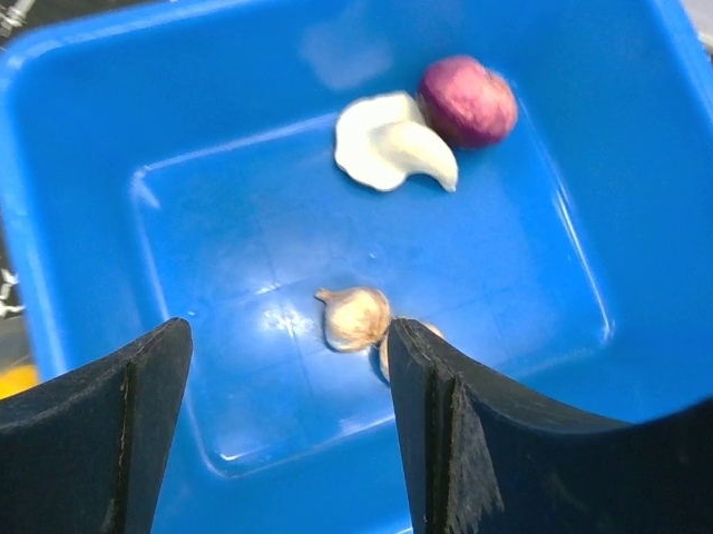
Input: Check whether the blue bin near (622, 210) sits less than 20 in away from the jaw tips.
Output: yes
